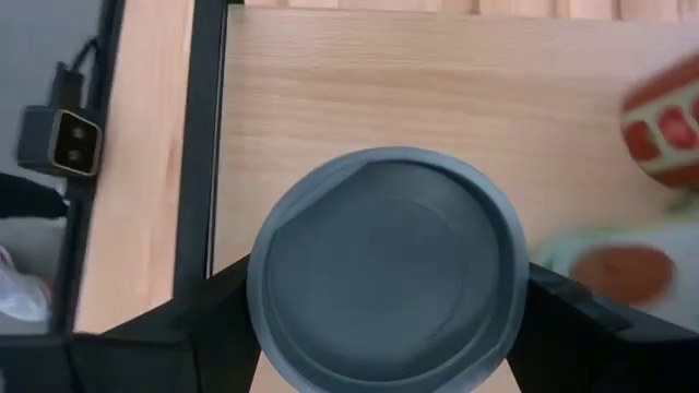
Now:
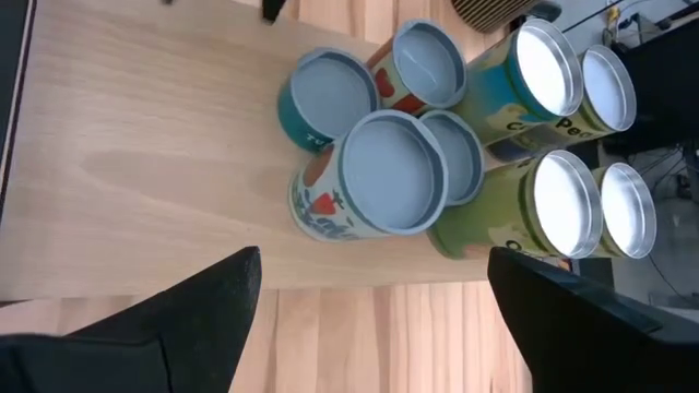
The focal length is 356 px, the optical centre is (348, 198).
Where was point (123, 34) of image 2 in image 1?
[311, 91]
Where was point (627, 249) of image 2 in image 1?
out of view
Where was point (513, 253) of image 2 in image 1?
on the gripper
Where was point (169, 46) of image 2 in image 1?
[364, 94]
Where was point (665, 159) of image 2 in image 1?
out of view
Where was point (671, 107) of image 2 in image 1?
out of view
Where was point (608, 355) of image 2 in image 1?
on the gripper
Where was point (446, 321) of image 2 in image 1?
out of view
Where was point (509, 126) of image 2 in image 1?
out of view
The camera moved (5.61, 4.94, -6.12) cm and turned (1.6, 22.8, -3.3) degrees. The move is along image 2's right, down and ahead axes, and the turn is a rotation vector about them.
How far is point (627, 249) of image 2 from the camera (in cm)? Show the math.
Same point in image 1: out of view, so can't triangulate
Depth ≈ 24.0 cm
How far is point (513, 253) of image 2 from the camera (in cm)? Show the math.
Same point in image 1: it moves with the camera, so can't triangulate
Depth ≈ 9.9 cm
